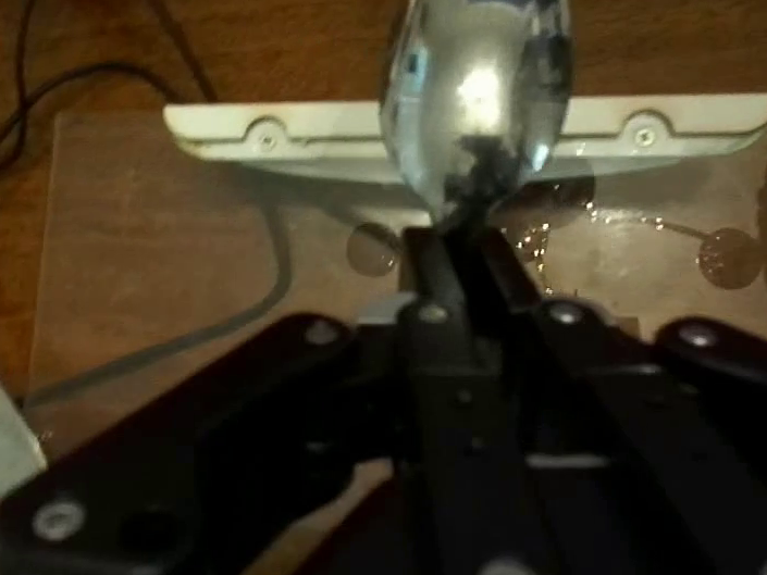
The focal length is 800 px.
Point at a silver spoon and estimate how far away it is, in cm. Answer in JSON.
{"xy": [479, 74], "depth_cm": 15.1}
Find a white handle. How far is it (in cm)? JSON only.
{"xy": [314, 117], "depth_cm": 26.5}
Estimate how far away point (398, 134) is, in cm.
16.1
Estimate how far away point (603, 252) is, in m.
0.276
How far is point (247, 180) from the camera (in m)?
0.308
